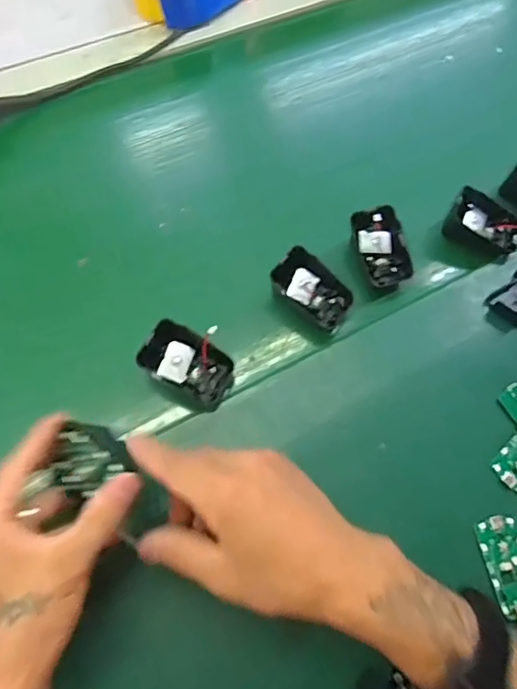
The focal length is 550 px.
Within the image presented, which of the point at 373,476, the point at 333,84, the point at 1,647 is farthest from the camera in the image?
the point at 333,84

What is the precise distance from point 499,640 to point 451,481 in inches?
4.53

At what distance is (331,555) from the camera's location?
1.060ft

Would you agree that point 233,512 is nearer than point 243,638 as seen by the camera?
Yes

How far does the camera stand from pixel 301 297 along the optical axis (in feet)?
1.51

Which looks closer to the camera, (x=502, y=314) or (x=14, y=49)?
(x=502, y=314)

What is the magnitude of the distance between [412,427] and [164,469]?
0.20 m

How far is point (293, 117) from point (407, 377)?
1.139 ft

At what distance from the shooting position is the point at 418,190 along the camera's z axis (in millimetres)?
644

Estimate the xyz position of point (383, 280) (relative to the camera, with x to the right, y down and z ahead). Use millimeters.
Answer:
(113, -59, 476)

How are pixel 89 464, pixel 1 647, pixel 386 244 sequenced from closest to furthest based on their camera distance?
pixel 1 647, pixel 89 464, pixel 386 244

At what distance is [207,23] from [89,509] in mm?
553

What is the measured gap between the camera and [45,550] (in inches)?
12.97

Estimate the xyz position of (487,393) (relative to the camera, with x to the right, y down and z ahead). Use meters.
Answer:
(0.186, 0.038, 0.442)

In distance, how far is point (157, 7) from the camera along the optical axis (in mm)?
591

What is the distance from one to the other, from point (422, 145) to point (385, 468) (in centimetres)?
39.6

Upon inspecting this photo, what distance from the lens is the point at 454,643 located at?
31.1cm

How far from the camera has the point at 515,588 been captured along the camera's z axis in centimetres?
39.6

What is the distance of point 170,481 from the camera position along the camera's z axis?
34.0 cm

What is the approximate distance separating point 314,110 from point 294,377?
0.34m

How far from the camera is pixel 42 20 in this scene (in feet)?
2.08

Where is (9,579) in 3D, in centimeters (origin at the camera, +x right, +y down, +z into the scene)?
(-13.2, 12.2, 32.6)

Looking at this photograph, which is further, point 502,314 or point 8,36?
point 8,36
